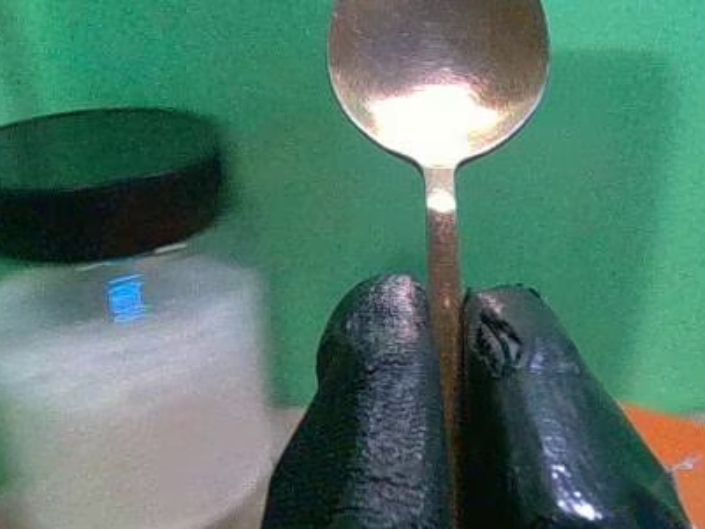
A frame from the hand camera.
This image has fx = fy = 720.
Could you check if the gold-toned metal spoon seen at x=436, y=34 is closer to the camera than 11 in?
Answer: yes
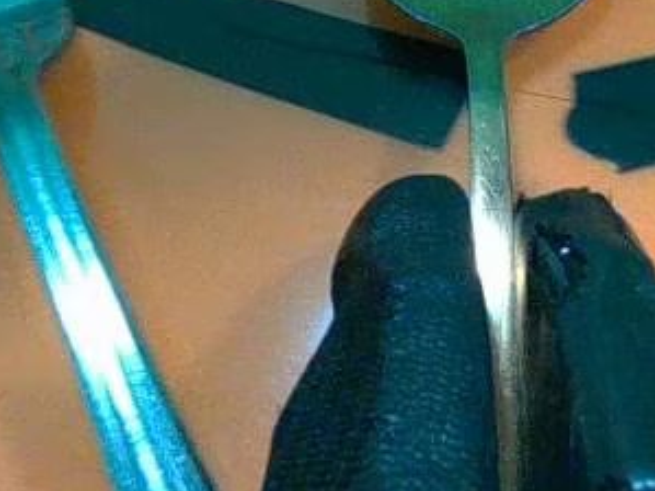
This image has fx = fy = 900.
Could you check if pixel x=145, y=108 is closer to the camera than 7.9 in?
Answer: yes
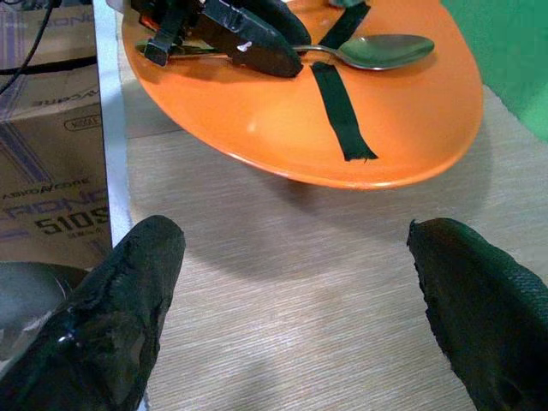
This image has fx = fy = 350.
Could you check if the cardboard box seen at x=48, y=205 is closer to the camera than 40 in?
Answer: yes
